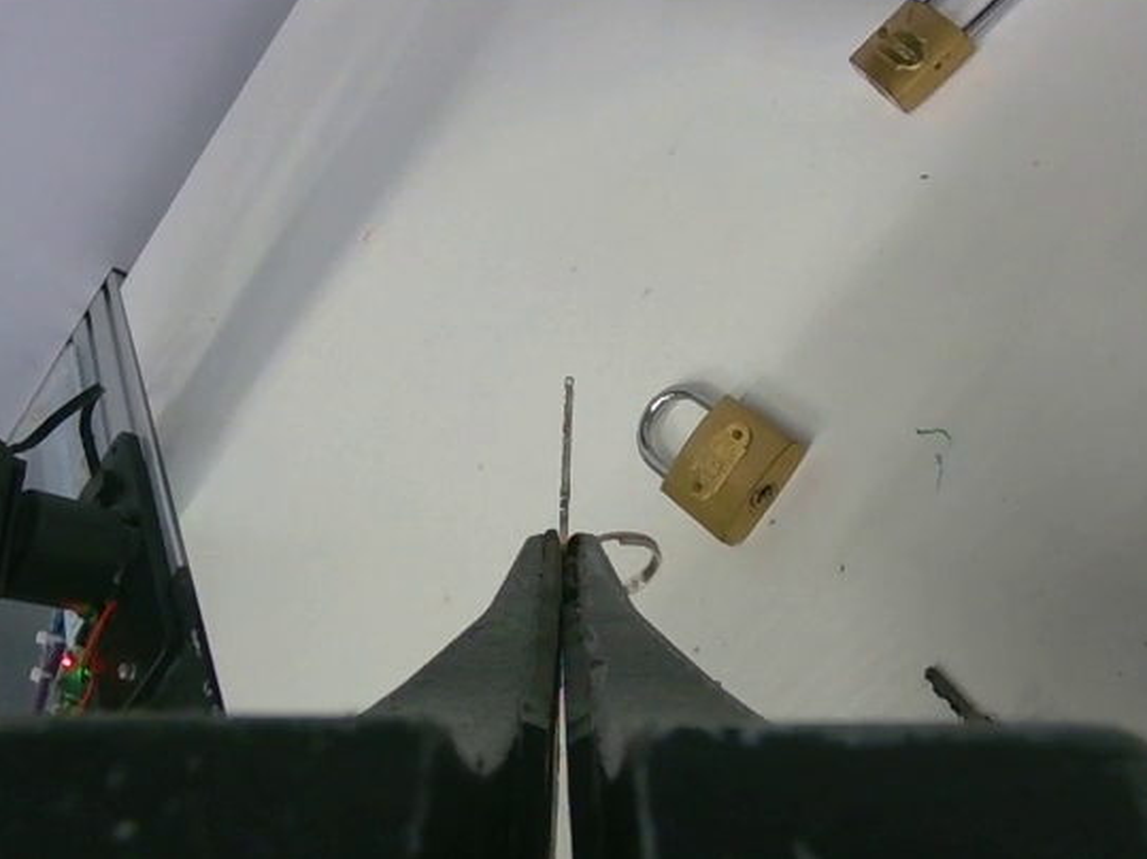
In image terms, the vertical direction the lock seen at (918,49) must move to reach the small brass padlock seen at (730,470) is down.
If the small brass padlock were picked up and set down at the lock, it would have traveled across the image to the right.
